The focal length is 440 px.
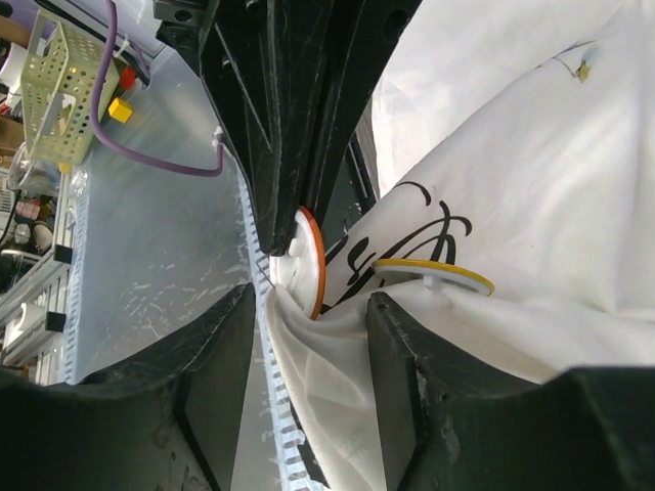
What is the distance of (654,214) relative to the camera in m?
0.211

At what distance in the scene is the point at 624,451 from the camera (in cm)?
3.1

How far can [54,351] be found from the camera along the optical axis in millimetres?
633

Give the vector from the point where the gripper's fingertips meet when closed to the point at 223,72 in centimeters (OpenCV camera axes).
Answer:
(-3.3, -8.2, 1.5)

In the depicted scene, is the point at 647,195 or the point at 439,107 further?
the point at 439,107

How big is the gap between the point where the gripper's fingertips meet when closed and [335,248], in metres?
0.030

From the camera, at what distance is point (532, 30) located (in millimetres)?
316

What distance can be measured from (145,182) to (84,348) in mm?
239

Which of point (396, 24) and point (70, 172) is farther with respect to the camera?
point (70, 172)

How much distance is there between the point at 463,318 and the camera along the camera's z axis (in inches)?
6.51

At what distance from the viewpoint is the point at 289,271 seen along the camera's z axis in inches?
5.98

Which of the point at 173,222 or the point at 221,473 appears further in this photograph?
the point at 173,222

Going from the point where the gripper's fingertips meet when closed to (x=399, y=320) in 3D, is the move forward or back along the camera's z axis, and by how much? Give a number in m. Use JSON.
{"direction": "back", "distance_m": 0.040}

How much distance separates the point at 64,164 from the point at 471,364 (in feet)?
2.862

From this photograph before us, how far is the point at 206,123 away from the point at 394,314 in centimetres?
51.1

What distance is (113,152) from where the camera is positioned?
0.724 meters

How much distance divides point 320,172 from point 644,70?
20.8cm

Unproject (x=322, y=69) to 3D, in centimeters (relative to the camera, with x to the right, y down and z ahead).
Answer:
(-0.1, -5.2, 13.0)

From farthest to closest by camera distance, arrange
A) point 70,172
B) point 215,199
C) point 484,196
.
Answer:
1. point 70,172
2. point 215,199
3. point 484,196

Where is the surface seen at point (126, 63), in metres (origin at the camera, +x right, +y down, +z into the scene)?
(-0.348, -0.314, 0.753)

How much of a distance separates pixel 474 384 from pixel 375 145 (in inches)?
12.66

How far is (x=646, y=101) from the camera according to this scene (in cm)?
23.2

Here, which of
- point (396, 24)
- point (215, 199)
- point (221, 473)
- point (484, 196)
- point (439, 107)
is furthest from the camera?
point (215, 199)

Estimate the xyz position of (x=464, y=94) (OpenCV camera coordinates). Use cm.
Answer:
(10.3, -11.4, 33.5)

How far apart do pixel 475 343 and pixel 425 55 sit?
0.286m

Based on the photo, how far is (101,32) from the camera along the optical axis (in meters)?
0.666

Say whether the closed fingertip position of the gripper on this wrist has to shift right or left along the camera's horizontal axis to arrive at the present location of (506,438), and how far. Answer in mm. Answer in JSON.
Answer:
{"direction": "right", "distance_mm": 25}
